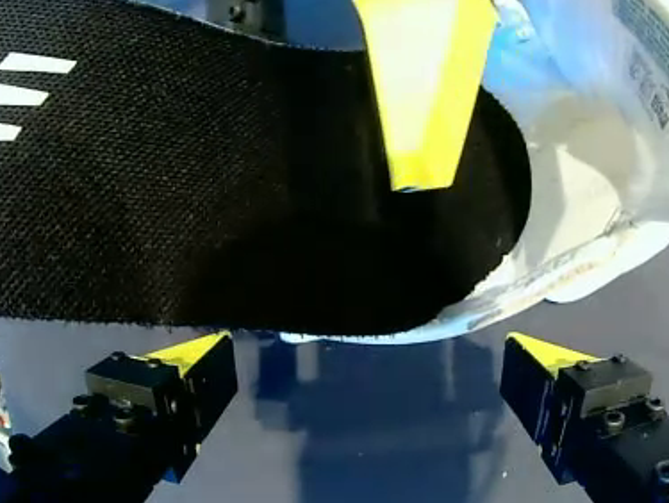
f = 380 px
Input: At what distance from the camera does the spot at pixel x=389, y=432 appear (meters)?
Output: 0.191 meters
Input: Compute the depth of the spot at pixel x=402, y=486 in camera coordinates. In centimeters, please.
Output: 18.6 centimeters
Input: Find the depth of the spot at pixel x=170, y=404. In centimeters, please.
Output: 7.4 centimeters
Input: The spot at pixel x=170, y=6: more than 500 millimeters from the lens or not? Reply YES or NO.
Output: NO
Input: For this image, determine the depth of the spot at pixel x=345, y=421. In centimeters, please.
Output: 19.4 centimeters
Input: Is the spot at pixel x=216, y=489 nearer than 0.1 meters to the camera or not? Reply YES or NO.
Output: NO
